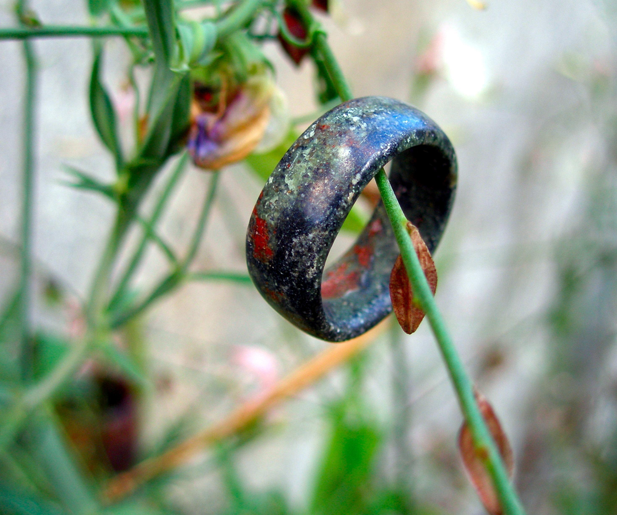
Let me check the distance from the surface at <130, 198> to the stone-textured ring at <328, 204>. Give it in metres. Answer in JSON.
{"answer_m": 0.036}

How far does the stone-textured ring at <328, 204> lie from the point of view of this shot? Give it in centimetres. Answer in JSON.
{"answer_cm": 5.8}

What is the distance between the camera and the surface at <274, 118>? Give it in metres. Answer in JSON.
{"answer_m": 0.078}

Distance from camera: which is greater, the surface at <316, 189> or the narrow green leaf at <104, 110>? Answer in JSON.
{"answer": "narrow green leaf at <104, 110>"}

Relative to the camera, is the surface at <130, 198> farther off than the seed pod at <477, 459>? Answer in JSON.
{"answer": true}

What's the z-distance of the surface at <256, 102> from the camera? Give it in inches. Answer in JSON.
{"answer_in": 3.0}

